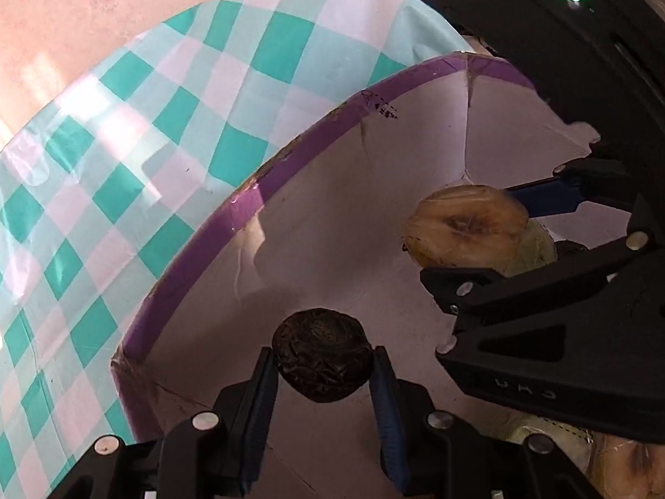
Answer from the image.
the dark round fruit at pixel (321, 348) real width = 3.2 cm
